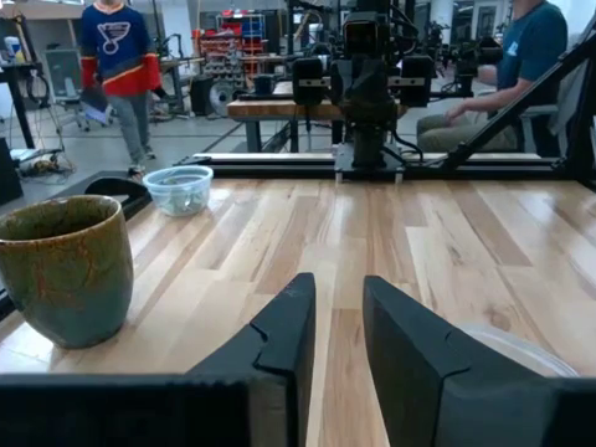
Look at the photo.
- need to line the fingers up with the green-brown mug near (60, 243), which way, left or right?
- Going by the photo, left.
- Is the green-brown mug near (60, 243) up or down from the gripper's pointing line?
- Move down.
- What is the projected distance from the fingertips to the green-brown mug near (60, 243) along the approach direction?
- Roughly 17.0 centimeters.
